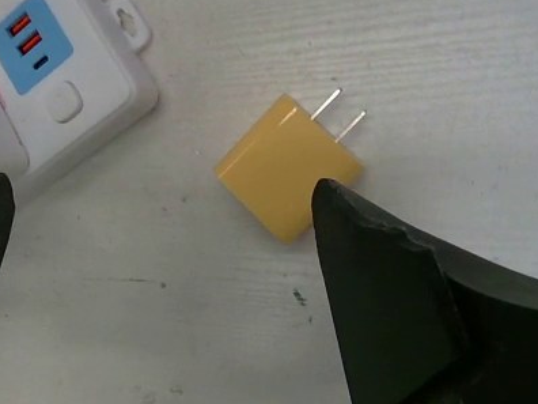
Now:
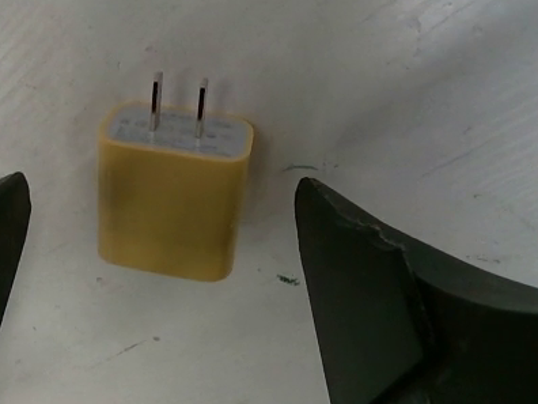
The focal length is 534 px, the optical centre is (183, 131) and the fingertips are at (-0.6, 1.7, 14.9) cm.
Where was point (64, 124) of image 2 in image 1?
[242, 87]
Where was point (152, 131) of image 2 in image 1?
[318, 112]
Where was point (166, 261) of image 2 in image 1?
[260, 202]
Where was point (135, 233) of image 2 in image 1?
[257, 168]
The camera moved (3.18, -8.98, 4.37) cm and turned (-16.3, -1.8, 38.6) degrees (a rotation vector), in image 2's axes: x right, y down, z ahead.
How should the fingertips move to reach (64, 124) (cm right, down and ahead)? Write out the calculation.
In image 1: (242, 87)
Lens distortion: small
With the camera's turn undone = (242, 87) rotated by (16.3, 1.8, -38.6) degrees = (167, -99)
Shift in y = -99 - 124 = -223 px
Pixels from centre = -99 - 131 = -230 px
Depth = (focal length * move down - pixels from centre * move ahead) / shift = (534 * (-8.98) - (-230) * 4.37) / (-223) = (-4795.32 - (-1005.1)) / (-223) = -3790.22 / (-223) = 17.0 cm
Right of the camera = (x - centre x) * depth / focal length = (64 - 183) * 17.0 / 534 = -3.8 cm
Down from the camera = (y - centre y) * depth / focal length = (124 - 131) * 17.0 / 534 = -0.2 cm
From the fingertips = (right, down, depth) - fingertips = (-3.8, -0.2, 17.0) - (-0.6, 1.7, 14.9) = (-3.2, -1.9, 2.1) cm
Between the fingers? no
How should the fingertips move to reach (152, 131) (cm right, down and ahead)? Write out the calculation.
In image 1: (318, 112)
Lens distortion: small
With the camera's turn undone = (318, 112) rotated by (16.3, 1.8, -38.6) degrees = (248, -130)
Shift in y = -130 - 131 = -261 px
Pixels from centre = -130 - 131 = -261 px
Depth = (focal length * move down - pixels from centre * move ahead) / shift = (534 * (-8.98) - (-261) * 4.37) / (-261) = (-4795.32 - (-1140.57)) / (-261) = -3654.75 / (-261) = 14.0 cm
Right of the camera = (x - centre x) * depth / focal length = (152 - 183) * 14.0 / 534 = -0.8 cm
Down from the camera = (y - centre y) * depth / focal length = (131 - 131) * 14.0 / 534 = 0.0 cm
From the fingertips = (right, down, depth) - fingertips = (-0.8, 0.0, 14.0) - (-0.6, 1.7, 14.9) = (-0.2, -1.7, -0.9) cm
Between the fingers? maybe
